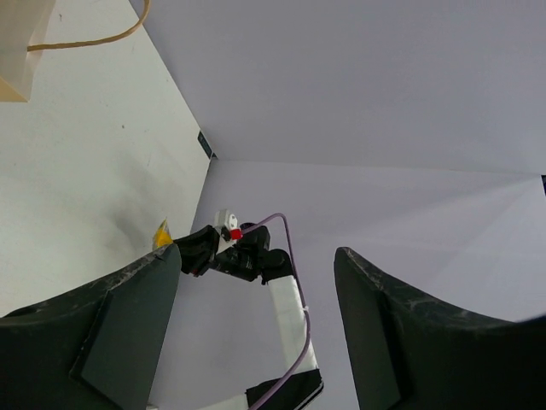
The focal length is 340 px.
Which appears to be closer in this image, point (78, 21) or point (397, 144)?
point (78, 21)

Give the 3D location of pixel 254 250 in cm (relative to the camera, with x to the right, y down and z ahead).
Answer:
(-2.5, 8.8, 70.3)

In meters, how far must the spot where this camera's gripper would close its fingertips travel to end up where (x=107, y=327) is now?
0.077

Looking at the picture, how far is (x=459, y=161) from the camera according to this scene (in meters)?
0.911

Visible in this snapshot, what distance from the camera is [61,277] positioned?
547 millimetres

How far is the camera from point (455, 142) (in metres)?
0.851

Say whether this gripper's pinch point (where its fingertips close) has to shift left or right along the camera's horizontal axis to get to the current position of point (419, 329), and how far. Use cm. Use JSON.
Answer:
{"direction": "right", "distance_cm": 3.4}

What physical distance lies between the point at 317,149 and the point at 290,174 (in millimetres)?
121

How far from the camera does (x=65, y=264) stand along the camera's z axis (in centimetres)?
55.1

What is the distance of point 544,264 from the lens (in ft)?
2.587

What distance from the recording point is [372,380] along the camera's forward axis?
0.291 ft

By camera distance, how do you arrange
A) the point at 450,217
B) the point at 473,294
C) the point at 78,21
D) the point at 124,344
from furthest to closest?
1. the point at 450,217
2. the point at 473,294
3. the point at 78,21
4. the point at 124,344

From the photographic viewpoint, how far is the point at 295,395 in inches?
20.87

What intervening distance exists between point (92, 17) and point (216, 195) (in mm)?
603

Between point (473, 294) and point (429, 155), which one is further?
point (429, 155)

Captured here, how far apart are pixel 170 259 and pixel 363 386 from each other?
0.081 m

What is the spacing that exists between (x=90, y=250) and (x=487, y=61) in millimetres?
833

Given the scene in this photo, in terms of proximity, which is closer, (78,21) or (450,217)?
(78,21)

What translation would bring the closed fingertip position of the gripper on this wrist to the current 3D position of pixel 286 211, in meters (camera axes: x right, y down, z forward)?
(0.065, -0.008, 0.864)

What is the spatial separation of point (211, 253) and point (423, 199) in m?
0.625

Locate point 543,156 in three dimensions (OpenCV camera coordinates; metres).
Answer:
(0.705, -0.132, 0.844)

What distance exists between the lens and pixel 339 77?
74.1 cm

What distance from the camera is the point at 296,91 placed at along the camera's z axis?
2.640 ft

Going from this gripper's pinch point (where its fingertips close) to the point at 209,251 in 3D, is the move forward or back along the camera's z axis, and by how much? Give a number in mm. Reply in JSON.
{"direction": "forward", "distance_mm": 492}

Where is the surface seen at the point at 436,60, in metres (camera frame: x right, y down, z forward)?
(0.339, -0.295, 0.660)

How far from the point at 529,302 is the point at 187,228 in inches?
34.00

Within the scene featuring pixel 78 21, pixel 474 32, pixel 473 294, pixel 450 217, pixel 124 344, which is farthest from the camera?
pixel 450 217
